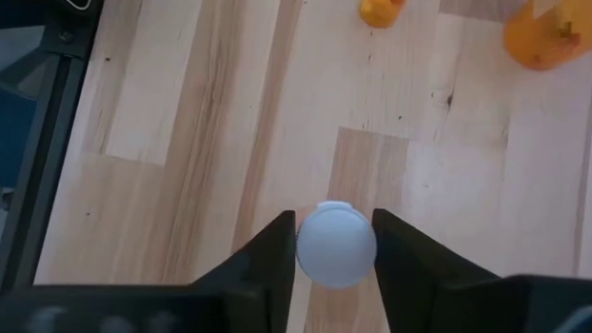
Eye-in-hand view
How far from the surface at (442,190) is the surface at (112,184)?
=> approx. 0.177 metres
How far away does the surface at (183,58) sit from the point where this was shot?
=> approx. 0.173 metres
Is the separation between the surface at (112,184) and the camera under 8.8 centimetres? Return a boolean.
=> false
